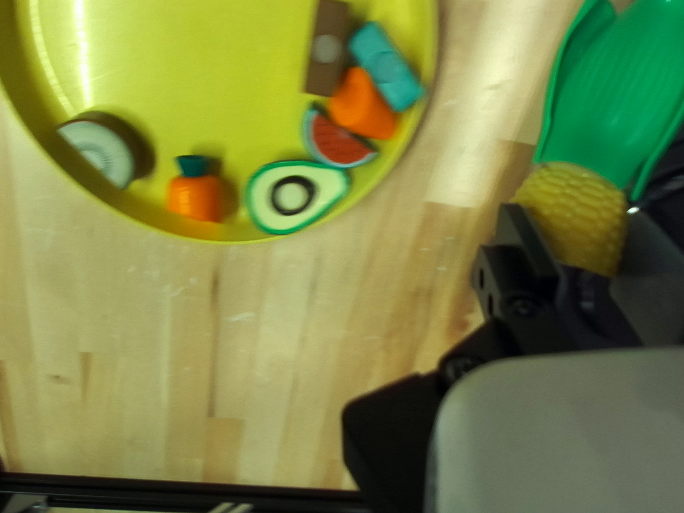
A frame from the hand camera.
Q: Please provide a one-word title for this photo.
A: Gripping
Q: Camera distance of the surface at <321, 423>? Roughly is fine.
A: Roughly 48 cm
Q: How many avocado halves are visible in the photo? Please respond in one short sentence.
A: There is one avocado half visible.
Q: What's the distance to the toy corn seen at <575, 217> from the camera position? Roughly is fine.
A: Roughly 15 cm
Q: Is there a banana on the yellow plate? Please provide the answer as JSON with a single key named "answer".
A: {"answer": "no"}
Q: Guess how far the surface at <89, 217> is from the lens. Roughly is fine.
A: Roughly 37 cm
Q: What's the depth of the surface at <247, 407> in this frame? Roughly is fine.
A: Roughly 47 cm
